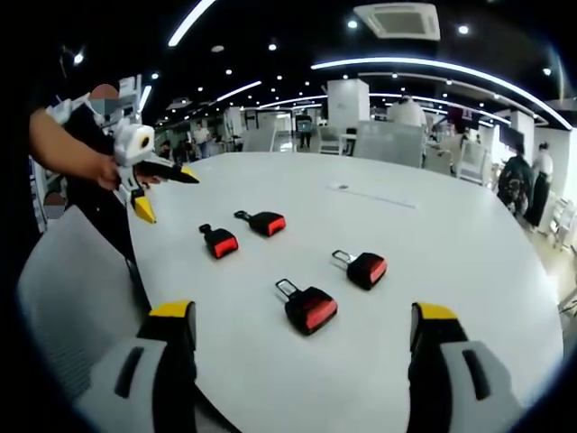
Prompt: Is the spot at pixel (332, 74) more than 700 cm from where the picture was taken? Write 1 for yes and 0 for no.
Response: 0

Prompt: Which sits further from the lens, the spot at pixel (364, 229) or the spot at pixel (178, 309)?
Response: The spot at pixel (364, 229).

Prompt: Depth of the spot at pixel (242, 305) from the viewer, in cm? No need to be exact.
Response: Approximately 23 cm.

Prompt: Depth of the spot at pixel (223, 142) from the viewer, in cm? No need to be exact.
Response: Approximately 504 cm.

